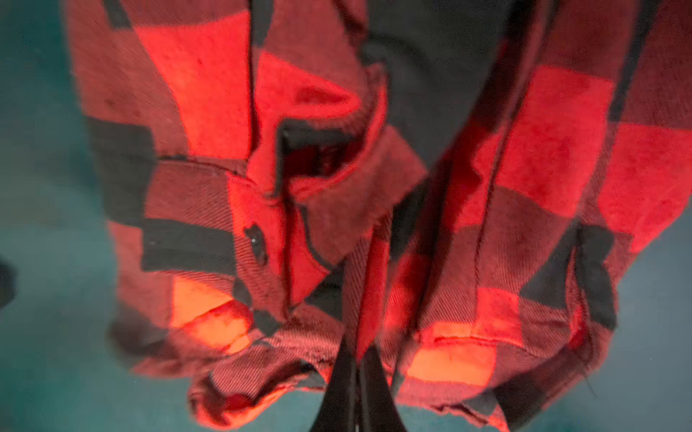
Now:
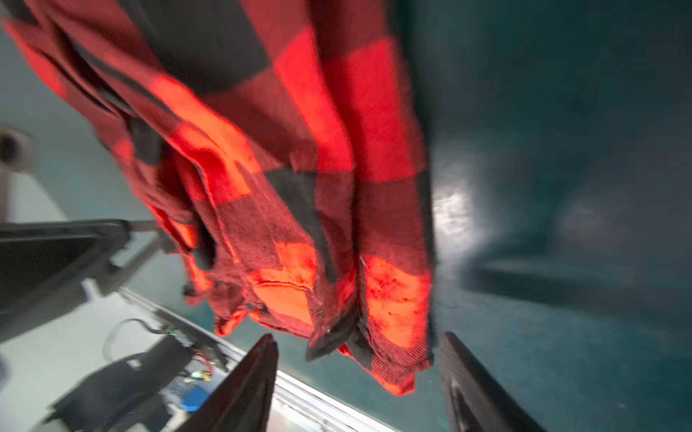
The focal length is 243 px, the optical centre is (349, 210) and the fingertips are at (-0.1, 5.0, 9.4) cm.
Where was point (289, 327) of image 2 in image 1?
[426, 395]
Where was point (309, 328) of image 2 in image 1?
[467, 392]
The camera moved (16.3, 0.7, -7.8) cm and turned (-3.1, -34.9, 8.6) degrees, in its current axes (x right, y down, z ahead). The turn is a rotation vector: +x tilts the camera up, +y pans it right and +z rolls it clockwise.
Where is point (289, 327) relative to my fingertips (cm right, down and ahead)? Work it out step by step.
Same point in image 1: (426, 395)
Lens distortion: small
With the camera's turn undone = (426, 395) rotated by (3.1, 34.9, -8.6) degrees = (705, 444)
Disparity in x = 705 - 289 = 416 px
Pixels from centre = 705 - 349 = 356 px
Depth = (focal length × move right - pixels from centre × move ahead) / disparity = (243 × 16.3 - 356 × (-7.8)) / 416 = (3960.9 - (-2776.8)) / 416 = 6737.7 / 416 = 16.2 cm
Right of the camera ≈ -4.0 cm
Down from the camera ≈ 7.3 cm
From the fingertips = (right, down, depth) - fingertips = (-4.0, 7.3, 16.2) - (-0.1, 5.0, 9.4) = (-3.9, 2.3, 6.8) cm
Between the fingers? no
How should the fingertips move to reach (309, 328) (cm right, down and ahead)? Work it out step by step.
Same point in image 1: (467, 392)
Lens distortion: small
With the camera's turn undone = (467, 392) rotated by (3.1, 34.9, -8.6) degrees = (828, 470)
Disparity in x = 828 - 309 = 519 px
Pixels from centre = 828 - 349 = 479 px
Depth = (focal length × move right - pixels from centre × move ahead) / disparity = (243 × 16.3 - 479 × (-7.8)) / 519 = (3960.9 - (-3736.2)) / 519 = 7697.1 / 519 = 14.8 cm
Right of the camera ≈ -2.5 cm
Down from the camera ≈ 6.8 cm
From the fingertips = (right, down, depth) - fingertips = (-2.5, 6.8, 14.8) - (-0.1, 5.0, 9.4) = (-2.4, 1.8, 5.4) cm
Between the fingers? no
